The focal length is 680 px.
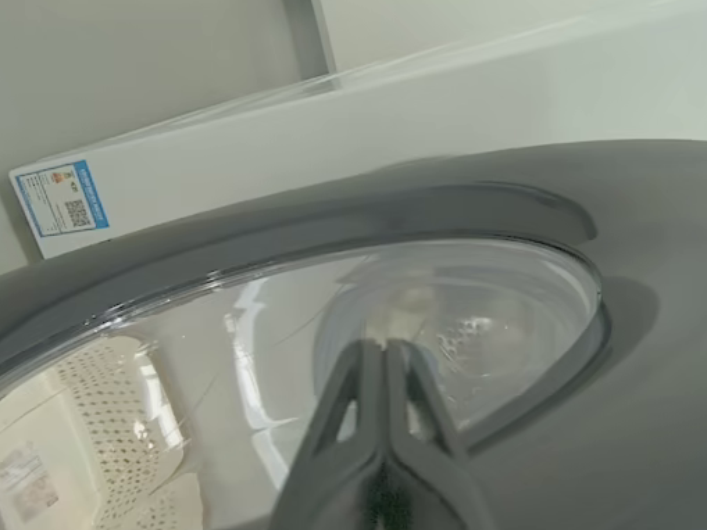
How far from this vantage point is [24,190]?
28.75 inches

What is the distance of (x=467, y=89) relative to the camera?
19.31 inches

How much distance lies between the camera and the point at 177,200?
1.983 feet

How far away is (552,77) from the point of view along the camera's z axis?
463 mm

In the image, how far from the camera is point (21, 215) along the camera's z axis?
74.9 centimetres

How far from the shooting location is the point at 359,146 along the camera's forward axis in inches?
20.84

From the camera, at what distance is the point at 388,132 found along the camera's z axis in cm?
52.2

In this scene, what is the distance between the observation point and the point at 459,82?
0.49 m
